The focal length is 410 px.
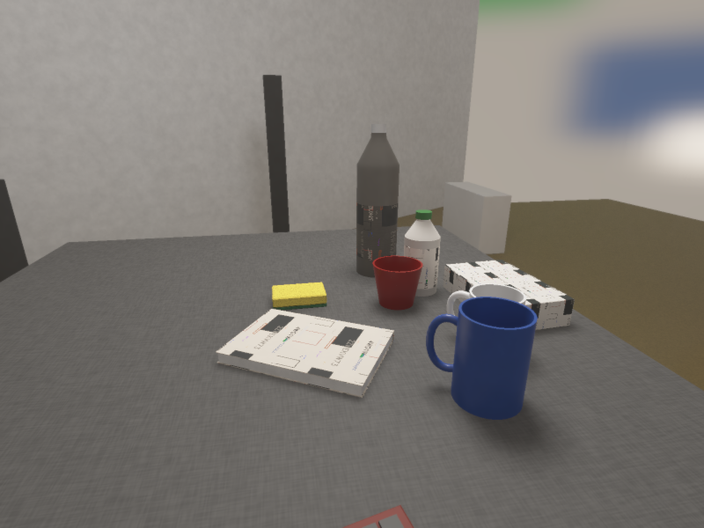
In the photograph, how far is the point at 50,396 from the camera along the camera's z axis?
1.626ft

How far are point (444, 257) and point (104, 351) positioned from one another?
73.2cm

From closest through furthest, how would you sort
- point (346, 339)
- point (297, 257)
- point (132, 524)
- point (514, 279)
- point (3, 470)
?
point (132, 524) → point (3, 470) → point (346, 339) → point (514, 279) → point (297, 257)

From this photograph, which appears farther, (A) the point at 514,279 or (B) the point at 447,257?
(B) the point at 447,257

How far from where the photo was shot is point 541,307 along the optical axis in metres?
0.640

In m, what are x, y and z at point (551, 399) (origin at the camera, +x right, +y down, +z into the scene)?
(0.241, 0.163, 0.491)

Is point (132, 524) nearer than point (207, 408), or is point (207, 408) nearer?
point (132, 524)

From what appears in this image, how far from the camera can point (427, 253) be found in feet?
2.458

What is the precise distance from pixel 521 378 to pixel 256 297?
19.60 inches

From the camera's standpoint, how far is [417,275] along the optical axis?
0.702 metres

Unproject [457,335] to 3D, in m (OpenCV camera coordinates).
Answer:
(0.122, 0.083, 0.471)

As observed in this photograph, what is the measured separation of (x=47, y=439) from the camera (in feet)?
1.406

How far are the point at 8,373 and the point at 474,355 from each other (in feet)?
1.973

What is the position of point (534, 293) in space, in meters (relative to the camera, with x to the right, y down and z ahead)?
(0.302, 0.049, 0.672)

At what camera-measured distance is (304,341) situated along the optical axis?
1.916 feet

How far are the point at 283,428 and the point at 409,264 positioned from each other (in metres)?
0.404

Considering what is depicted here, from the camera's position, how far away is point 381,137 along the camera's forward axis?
31.55 inches

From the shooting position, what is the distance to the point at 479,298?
0.494 meters

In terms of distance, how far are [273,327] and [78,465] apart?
0.942 feet

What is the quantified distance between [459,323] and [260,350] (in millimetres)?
273

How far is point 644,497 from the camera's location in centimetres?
36.3

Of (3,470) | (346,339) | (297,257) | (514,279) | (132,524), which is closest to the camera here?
(132,524)
